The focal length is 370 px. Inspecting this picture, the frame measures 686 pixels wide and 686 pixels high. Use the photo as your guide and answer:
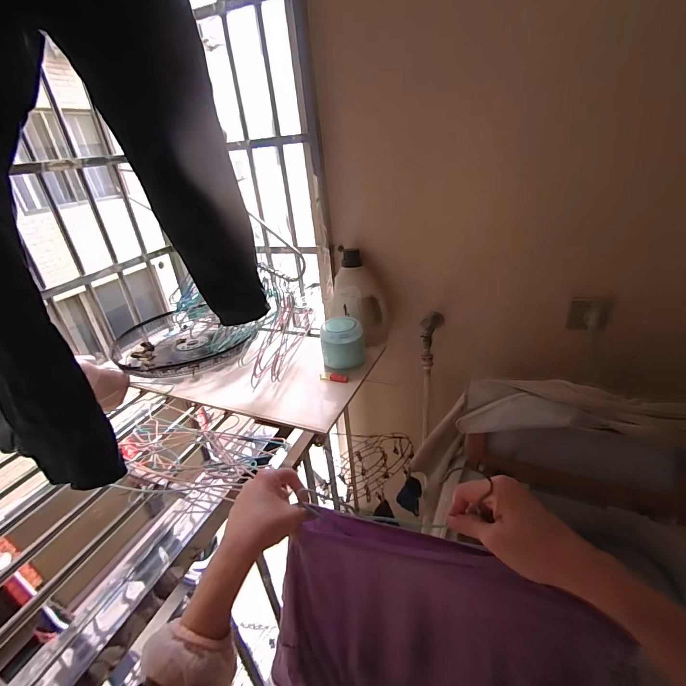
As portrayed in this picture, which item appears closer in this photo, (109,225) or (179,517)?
(179,517)

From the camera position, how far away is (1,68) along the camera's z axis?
2.138 feet

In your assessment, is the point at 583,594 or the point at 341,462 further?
the point at 341,462

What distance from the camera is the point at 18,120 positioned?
682 mm

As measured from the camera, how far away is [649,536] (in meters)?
0.796

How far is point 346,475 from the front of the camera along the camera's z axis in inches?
47.63

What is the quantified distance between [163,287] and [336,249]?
716 mm

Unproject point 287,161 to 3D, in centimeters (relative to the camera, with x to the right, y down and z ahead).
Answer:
(-15.9, -52.3, 106.7)

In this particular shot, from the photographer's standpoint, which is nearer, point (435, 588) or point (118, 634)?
point (435, 588)

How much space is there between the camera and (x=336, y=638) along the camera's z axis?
523 millimetres

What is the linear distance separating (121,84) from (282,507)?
0.825m

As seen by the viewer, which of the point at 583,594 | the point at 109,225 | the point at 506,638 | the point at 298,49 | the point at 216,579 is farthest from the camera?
the point at 109,225

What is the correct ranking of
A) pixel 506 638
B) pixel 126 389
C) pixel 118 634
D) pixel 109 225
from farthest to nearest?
pixel 109 225 > pixel 126 389 > pixel 118 634 > pixel 506 638

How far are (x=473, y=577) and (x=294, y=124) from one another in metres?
1.085

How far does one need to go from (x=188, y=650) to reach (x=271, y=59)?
3.805ft

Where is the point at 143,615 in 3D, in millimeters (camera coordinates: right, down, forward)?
(-306, 418, 567)

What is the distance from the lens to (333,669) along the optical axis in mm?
558

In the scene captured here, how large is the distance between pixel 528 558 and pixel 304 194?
1.050 metres

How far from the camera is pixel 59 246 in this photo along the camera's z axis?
1.058 metres

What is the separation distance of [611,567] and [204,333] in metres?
1.079

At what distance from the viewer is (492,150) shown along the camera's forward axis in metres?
1.064

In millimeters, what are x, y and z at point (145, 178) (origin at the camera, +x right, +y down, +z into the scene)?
(-413, -343, 772)

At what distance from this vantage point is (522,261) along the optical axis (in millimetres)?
1077
